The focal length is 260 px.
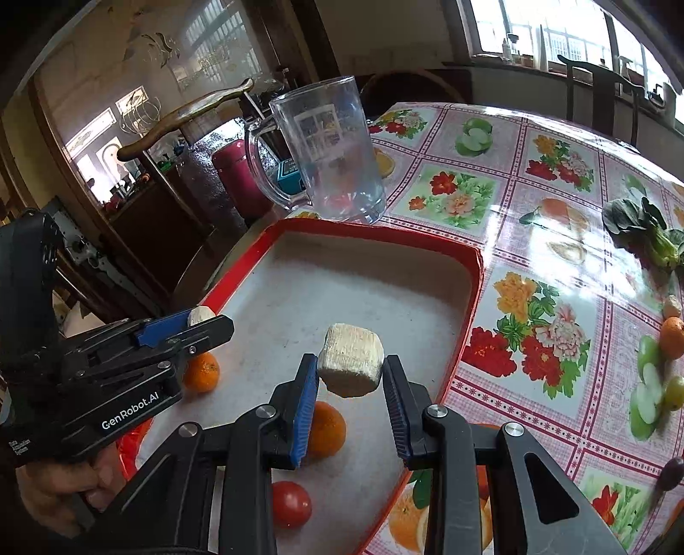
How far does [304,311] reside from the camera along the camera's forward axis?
0.213 metres

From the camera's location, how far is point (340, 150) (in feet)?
0.692

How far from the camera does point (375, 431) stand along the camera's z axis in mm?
142

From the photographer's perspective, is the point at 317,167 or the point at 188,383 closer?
the point at 188,383

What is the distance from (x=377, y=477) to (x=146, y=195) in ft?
3.739

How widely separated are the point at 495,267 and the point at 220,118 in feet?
2.466

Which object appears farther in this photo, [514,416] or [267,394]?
[267,394]

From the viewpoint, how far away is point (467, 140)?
11.11 inches

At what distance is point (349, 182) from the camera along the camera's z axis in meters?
0.237

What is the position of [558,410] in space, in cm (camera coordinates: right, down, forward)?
(13.1, 7.3, 11.3)

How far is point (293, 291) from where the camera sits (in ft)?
0.757

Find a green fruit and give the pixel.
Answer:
(675, 390)

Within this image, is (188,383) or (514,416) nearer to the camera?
(514,416)

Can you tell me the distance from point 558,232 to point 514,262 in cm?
7.0

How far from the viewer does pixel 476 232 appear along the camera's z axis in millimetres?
222

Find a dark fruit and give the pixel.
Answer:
(671,471)

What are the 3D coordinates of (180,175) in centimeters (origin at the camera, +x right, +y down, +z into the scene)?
(-41.2, -29.0, 50.0)

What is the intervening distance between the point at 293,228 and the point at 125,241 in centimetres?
100.6

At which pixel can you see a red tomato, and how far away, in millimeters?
(291, 503), 103 millimeters

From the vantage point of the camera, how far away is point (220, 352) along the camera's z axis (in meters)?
0.210
